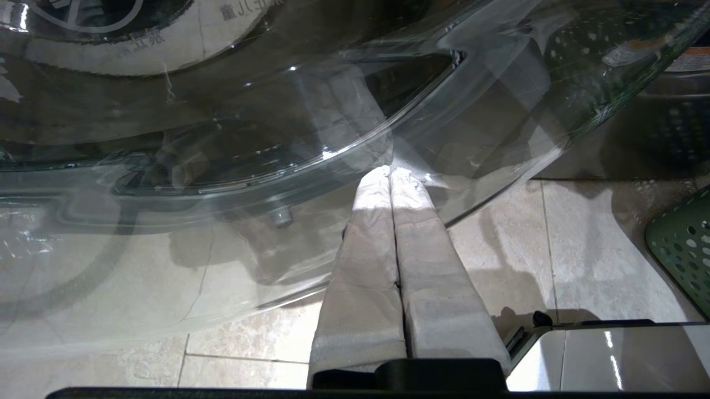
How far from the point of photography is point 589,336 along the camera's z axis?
0.421 m

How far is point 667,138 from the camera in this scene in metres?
0.594

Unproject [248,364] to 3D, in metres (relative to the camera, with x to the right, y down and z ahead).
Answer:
(-0.190, 0.292, 0.643)

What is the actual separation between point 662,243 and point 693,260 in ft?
0.190

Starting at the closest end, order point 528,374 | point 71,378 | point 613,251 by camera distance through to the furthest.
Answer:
1. point 528,374
2. point 71,378
3. point 613,251

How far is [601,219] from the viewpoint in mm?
746

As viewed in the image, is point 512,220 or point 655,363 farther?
point 512,220

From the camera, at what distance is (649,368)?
1.358 ft

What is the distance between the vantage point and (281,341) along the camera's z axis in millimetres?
658

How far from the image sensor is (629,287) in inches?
27.32

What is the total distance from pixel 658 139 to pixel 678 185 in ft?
0.867

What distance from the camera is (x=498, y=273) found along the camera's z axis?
2.313ft

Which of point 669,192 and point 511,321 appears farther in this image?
point 669,192

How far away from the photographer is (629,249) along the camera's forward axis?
723mm

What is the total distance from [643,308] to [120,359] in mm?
977

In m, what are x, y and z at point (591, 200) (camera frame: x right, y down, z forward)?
(0.505, -0.004, 0.762)

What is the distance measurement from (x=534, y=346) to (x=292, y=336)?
0.414 m

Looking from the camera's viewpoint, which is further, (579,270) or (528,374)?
(579,270)

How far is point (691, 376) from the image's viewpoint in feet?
1.351

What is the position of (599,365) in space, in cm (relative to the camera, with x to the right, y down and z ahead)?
(28.5, 19.0, 41.4)

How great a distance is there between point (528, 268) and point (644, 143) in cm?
29.4

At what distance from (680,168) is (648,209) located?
96 mm

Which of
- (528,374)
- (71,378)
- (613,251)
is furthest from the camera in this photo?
(613,251)
